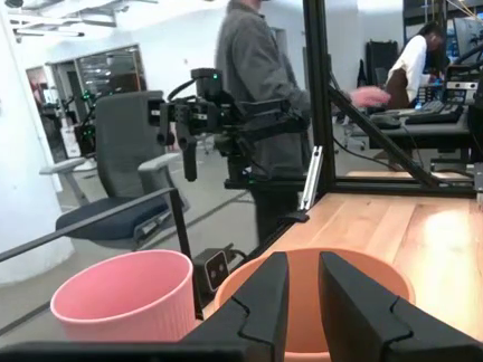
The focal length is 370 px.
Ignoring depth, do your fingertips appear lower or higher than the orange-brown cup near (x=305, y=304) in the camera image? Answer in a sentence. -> The fingertips are higher in the camera image.
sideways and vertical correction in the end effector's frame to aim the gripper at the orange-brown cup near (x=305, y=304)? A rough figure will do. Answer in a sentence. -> The gripper should go 1 centimeter to the right and 7 centimeters down.
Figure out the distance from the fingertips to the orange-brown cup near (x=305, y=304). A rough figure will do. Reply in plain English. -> Distance from the fingertips to the orange-brown cup near (x=305, y=304): 10 centimeters.
